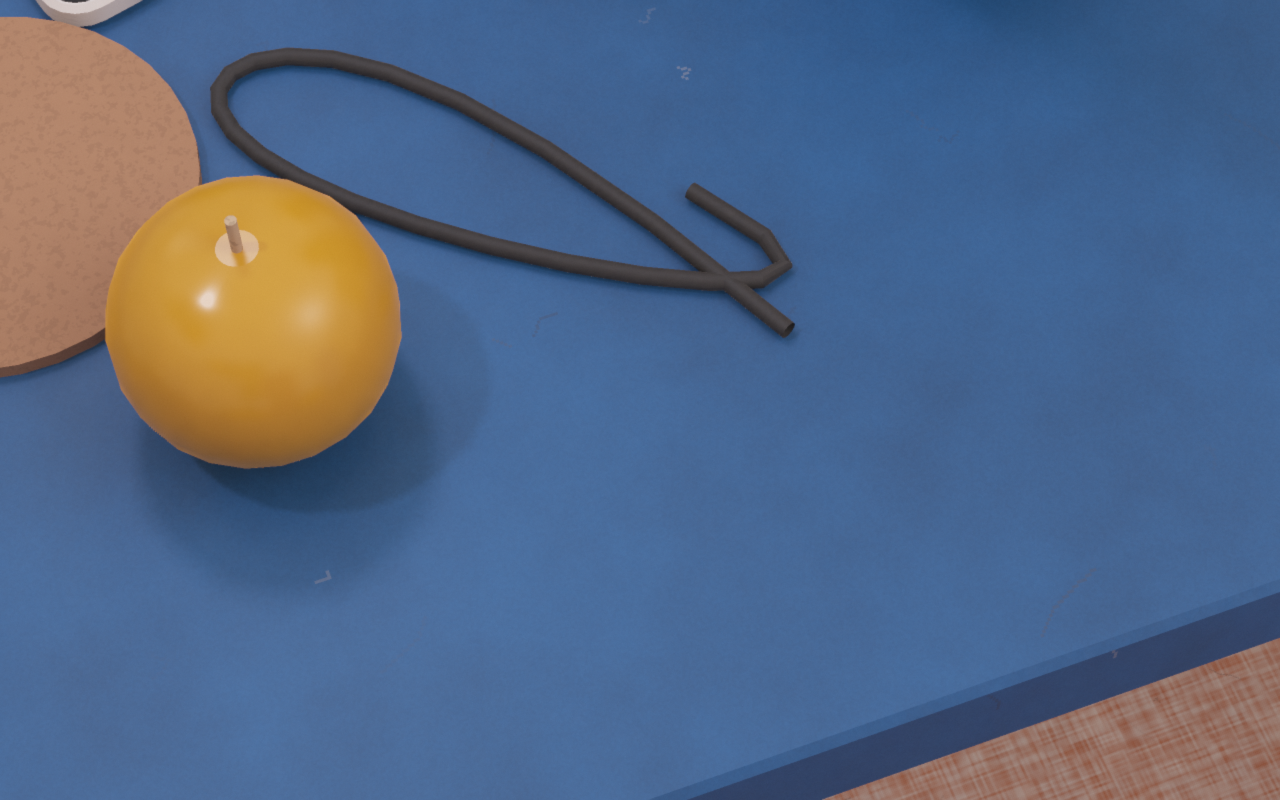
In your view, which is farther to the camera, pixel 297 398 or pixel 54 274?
pixel 54 274

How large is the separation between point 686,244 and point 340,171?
0.272 ft

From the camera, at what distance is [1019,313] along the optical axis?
2.174 ft

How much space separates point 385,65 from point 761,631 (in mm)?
168

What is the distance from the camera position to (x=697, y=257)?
0.666 metres

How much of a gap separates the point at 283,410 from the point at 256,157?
0.096 m

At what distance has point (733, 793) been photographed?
613mm

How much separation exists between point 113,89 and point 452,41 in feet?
0.262

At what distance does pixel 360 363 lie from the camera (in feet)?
2.009

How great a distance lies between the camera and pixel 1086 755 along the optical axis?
5.206 feet

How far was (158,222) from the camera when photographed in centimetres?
61.6

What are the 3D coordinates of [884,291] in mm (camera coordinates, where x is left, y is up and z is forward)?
(-55, 24, 666)

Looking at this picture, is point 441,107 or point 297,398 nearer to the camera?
point 297,398

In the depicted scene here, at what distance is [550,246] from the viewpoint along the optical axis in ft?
2.208

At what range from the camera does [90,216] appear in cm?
67.4

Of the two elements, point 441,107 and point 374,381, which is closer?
point 374,381

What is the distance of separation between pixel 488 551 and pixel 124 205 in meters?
0.121

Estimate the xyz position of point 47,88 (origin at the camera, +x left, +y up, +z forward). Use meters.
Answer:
(0.138, 0.072, 0.692)

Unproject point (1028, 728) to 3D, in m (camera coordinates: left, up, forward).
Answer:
(-0.208, -0.176, 1.595)

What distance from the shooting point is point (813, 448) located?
0.646m

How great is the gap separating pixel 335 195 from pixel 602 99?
2.65 inches
